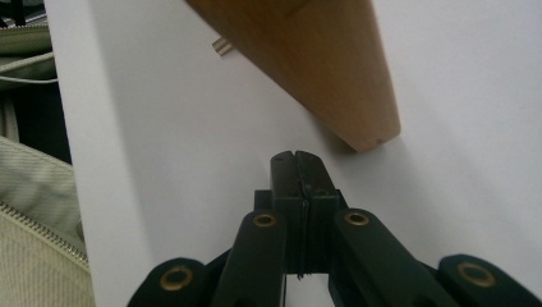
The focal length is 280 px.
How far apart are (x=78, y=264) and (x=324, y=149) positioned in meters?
0.15

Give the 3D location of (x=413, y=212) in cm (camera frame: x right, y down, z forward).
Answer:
(6.5, 2.7, 12.6)

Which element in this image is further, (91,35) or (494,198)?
(91,35)

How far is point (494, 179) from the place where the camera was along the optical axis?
0.416 ft

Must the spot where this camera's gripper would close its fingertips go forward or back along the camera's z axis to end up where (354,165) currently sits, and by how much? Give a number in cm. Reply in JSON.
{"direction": "forward", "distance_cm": 2.2}

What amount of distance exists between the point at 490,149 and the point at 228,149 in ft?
0.41

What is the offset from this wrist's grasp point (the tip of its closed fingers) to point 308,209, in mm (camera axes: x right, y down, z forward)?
(2, 9, -37)

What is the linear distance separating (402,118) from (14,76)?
258 millimetres

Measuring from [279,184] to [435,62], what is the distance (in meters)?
0.12

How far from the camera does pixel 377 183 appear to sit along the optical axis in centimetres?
13.1

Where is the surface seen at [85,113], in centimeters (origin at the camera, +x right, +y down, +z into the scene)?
(-9.9, -2.1, 14.8)

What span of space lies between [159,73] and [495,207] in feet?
0.59

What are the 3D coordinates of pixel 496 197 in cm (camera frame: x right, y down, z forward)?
(10.2, 2.0, 12.4)

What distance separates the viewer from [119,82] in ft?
0.51

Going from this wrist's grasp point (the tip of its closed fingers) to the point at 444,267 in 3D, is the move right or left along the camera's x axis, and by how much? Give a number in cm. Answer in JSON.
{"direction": "right", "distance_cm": 2.6}

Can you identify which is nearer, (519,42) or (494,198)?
(494,198)

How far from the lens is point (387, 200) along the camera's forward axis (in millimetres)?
127

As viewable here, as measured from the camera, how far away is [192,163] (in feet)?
0.46

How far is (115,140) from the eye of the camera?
0.468 ft

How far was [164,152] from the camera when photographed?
141mm

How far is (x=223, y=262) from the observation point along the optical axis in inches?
2.51

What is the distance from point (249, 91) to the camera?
5.89 inches

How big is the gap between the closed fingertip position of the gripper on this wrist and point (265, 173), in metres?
0.02

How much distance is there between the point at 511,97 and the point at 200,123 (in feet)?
0.52

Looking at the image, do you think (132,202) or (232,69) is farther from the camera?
(232,69)
